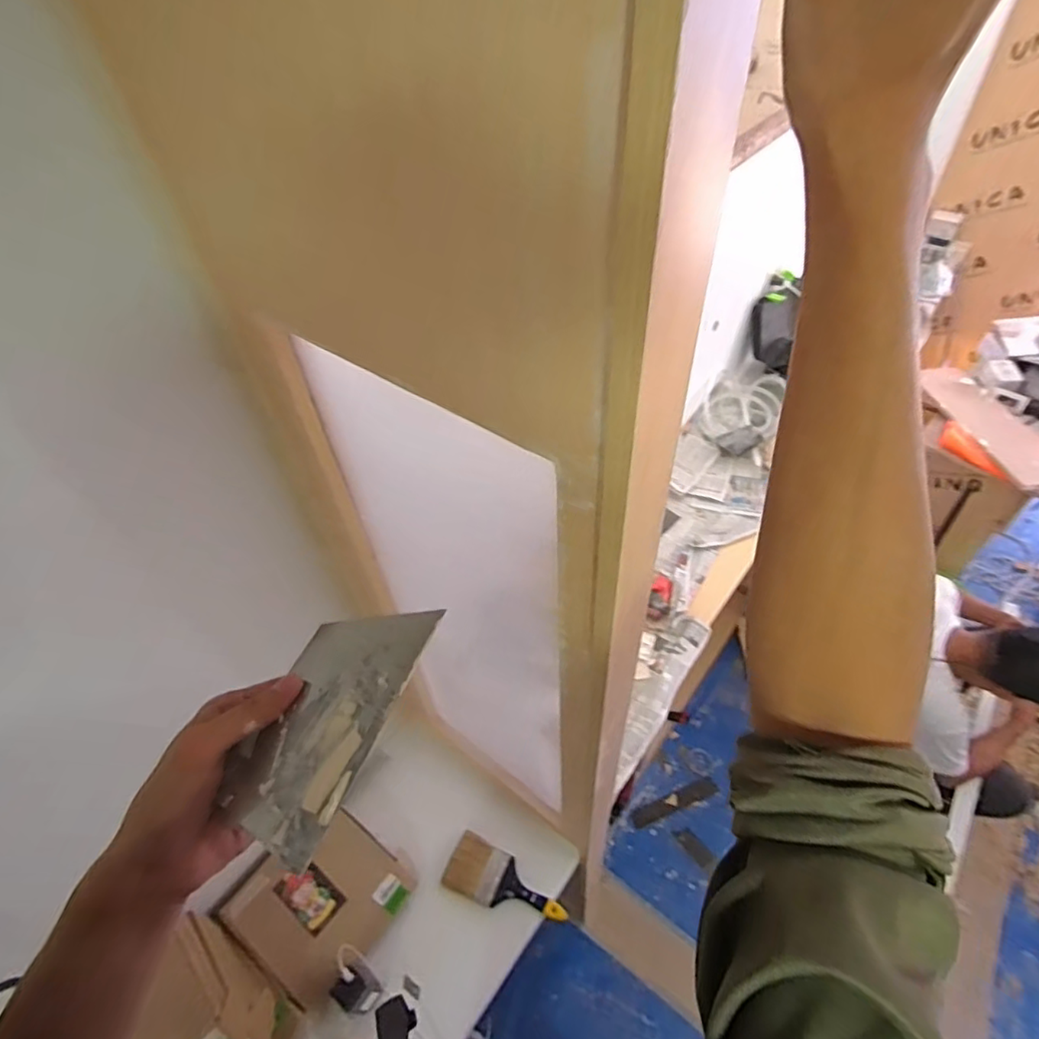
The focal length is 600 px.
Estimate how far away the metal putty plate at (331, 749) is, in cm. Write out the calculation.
Edge pixels: (438, 610), (291, 872)
Real size across the line of sight ≈ 16.7 cm
Size in the image = √((438 − 291)² + (872 − 610)²) = 300 px
Depth = focal length × real size ÷ size in the image = 600 × 16.7 ÷ 300 = 33.4 cm
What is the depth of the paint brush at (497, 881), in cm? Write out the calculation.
Edge pixels: (448, 858), (569, 919)
Real size across the line of sight ≈ 27.5 cm
Size in the image = √((569 − 448)² + (919 − 858)²) = 136 px
Depth = focal length × real size ÷ size in the image = 600 × 27.5 ÷ 136 = 121.3 cm
